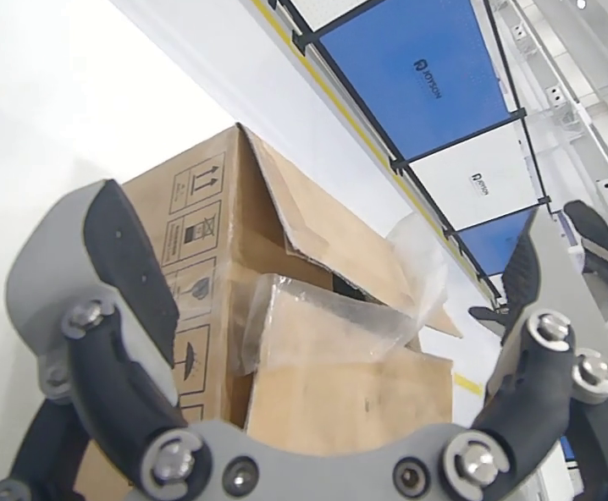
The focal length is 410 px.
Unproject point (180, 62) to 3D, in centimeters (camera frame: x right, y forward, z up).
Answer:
(-46.0, 143.8, 69.8)

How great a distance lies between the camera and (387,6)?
7.231 ft

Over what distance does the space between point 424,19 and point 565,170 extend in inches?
154.67

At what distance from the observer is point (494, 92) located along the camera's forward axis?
2.745m

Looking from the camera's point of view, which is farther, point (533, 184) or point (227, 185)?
point (533, 184)

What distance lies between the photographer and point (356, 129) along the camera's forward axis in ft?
9.324

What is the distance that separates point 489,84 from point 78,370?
317.6cm

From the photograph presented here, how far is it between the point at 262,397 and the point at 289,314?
4.2 cm

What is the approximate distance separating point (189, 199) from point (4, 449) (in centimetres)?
18.8

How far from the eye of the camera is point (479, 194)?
12.227 ft

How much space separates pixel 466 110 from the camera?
2.888 m

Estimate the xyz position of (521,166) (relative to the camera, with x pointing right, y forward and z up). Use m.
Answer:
(1.908, 3.387, 0.729)

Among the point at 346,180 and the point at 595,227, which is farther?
the point at 346,180

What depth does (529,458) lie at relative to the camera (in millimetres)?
65

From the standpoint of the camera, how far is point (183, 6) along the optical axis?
153.2 centimetres

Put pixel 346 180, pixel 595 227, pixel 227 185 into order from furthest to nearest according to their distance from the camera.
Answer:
pixel 346 180
pixel 595 227
pixel 227 185

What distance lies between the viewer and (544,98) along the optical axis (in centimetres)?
510.2

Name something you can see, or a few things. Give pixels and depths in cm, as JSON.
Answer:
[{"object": "box", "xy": [301, 356], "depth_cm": 23.2}]
